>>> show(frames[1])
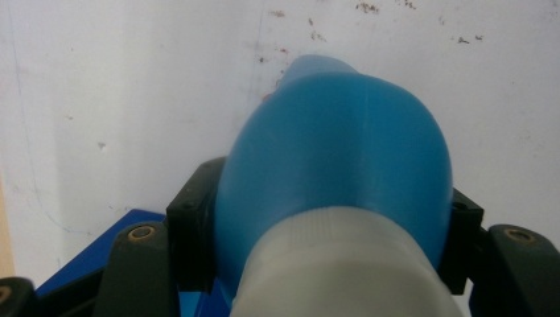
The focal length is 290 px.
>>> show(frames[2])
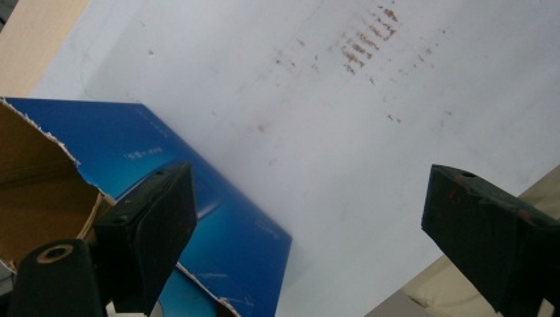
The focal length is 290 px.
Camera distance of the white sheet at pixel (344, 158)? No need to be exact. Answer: 33 cm
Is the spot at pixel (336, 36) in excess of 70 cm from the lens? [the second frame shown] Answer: no
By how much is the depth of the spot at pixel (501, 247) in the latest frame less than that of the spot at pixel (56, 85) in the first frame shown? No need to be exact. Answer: 16 cm
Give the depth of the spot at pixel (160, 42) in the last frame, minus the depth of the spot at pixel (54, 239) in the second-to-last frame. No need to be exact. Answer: 6 cm
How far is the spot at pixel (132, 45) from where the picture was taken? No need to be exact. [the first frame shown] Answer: 21 cm
